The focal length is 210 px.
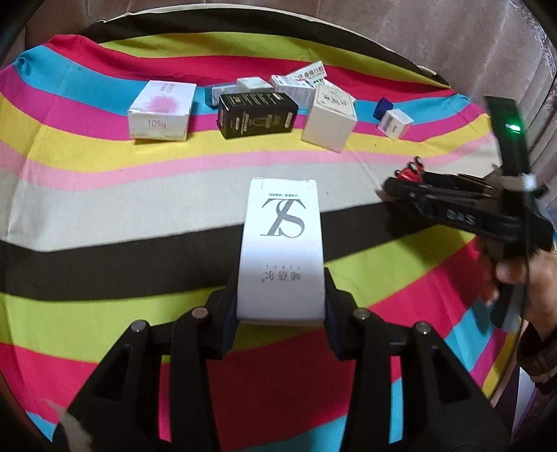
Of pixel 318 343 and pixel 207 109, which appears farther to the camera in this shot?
pixel 207 109

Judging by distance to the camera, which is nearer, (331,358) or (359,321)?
(359,321)

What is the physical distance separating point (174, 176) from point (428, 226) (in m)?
0.291

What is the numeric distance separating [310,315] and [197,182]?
14.7 centimetres

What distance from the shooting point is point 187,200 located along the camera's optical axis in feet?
0.545

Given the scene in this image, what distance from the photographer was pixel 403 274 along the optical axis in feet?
0.569

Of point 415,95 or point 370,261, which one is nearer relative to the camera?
point 370,261

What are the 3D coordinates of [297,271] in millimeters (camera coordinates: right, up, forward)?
(9, -22, 104)

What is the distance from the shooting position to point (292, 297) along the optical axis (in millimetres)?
98

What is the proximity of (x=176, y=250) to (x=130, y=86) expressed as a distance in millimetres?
245

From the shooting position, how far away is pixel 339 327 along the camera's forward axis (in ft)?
0.243

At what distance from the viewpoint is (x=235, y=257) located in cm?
14.9

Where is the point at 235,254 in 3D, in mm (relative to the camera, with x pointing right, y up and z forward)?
(-31, -20, 150)

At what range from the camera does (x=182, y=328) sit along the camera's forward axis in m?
0.066

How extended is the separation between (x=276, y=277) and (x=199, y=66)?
0.312 metres

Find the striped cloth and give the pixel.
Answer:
[87,194]

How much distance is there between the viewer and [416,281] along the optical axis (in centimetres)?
17.2

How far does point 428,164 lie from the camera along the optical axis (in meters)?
0.326
